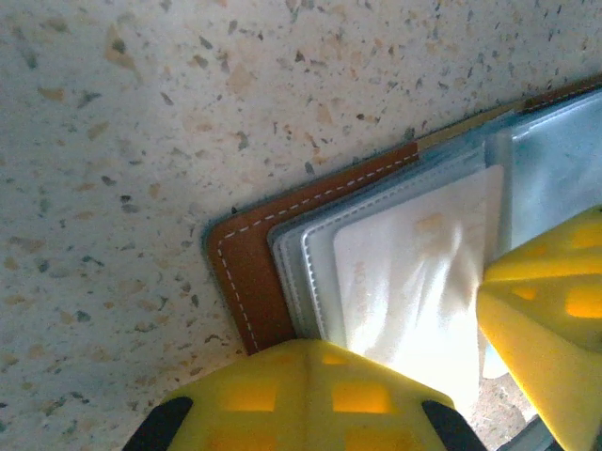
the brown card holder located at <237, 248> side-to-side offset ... left: 0.014m
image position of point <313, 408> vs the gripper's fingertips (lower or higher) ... lower
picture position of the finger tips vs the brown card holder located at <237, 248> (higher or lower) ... lower
